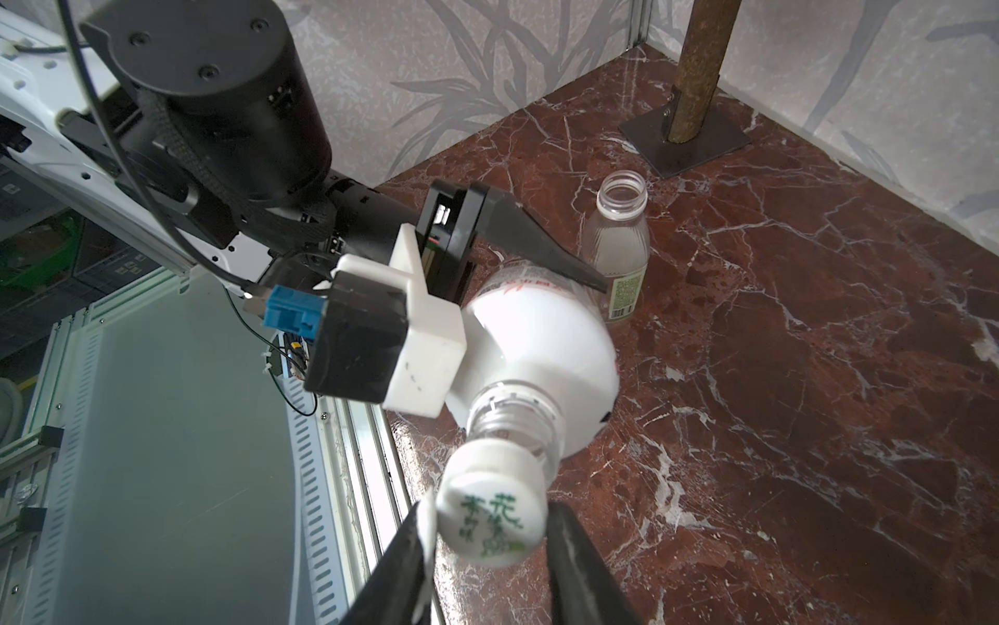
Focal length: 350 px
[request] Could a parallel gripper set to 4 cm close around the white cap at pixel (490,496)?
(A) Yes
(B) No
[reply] A
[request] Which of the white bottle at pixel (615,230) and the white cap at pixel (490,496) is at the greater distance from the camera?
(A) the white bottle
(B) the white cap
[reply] A
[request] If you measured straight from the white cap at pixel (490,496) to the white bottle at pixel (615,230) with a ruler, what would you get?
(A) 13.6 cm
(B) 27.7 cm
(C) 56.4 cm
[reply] B
